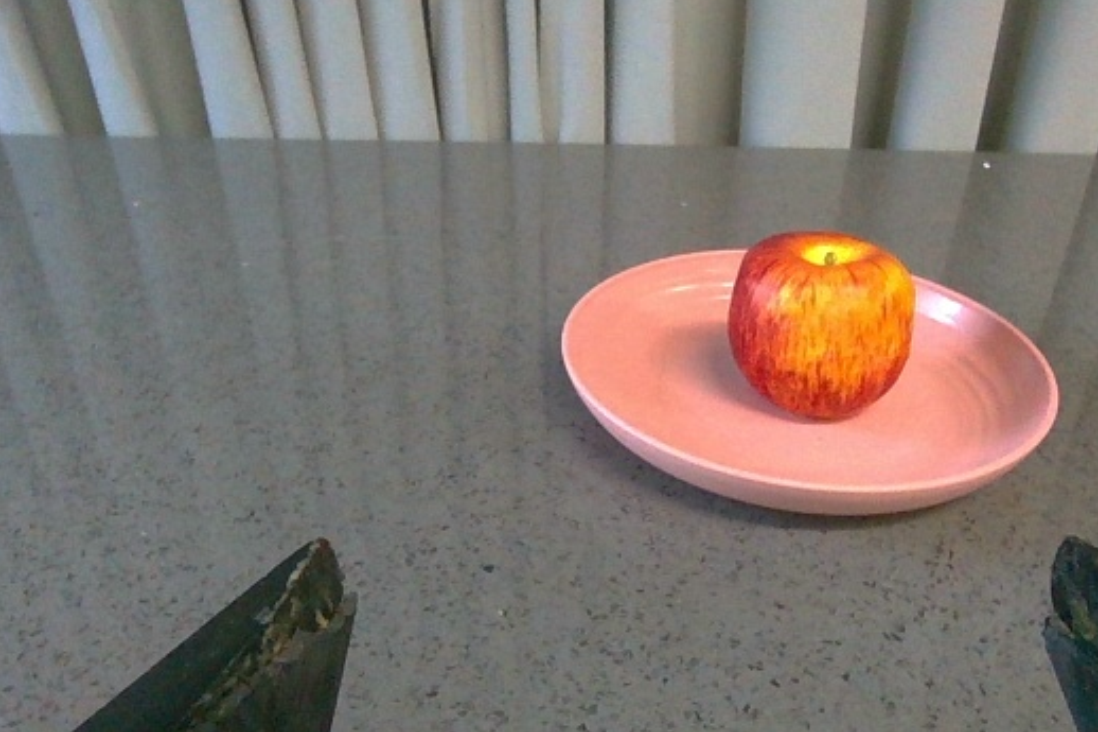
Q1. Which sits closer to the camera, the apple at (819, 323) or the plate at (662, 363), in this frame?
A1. the apple

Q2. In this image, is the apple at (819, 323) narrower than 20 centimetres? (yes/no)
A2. yes

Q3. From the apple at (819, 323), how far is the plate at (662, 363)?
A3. around 8.8 centimetres

